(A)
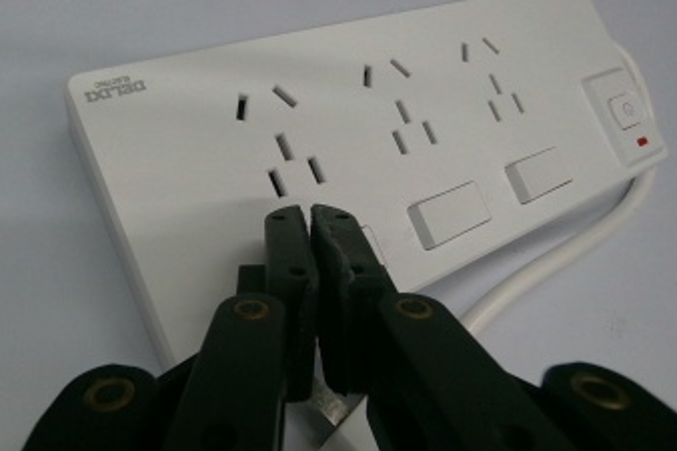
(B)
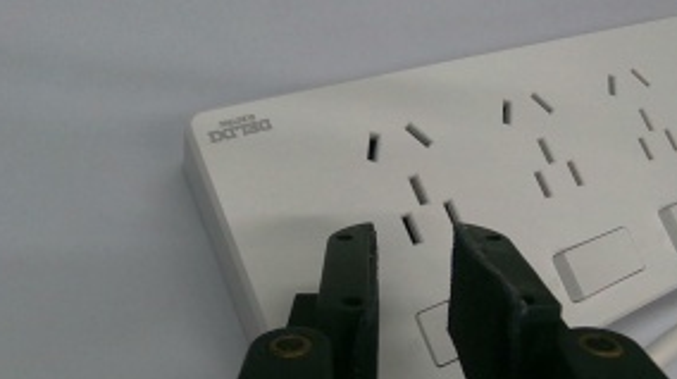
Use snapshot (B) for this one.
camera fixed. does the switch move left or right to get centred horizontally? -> left
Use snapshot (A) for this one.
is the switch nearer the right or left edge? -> right
